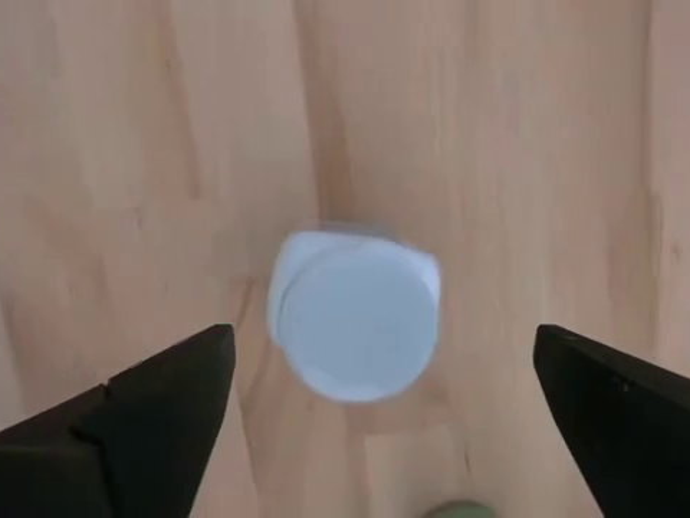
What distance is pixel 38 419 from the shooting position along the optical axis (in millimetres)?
63

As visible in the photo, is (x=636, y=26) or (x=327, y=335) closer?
(x=327, y=335)

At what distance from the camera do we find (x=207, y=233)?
0.627 ft

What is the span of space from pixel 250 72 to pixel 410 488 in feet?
0.622

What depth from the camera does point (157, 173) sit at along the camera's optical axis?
0.187 meters

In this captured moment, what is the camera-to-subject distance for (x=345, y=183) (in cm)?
18.8

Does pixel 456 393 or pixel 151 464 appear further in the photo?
pixel 456 393

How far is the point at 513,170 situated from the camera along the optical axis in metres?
0.188

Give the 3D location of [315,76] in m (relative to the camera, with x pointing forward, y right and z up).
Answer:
(0.181, -0.011, 0.071)

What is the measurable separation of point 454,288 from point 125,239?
138 mm

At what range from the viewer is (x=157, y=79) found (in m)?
0.181

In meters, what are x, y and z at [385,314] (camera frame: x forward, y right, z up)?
(0.109, 0.010, -0.013)

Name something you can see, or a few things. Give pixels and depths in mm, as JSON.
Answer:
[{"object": "white cap", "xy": [357, 317], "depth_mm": 109}]

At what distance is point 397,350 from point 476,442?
0.123m

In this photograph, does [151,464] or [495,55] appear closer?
[151,464]

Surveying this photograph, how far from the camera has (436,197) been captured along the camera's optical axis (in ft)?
0.621

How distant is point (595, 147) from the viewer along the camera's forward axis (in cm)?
18.7

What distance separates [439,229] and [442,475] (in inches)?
4.36
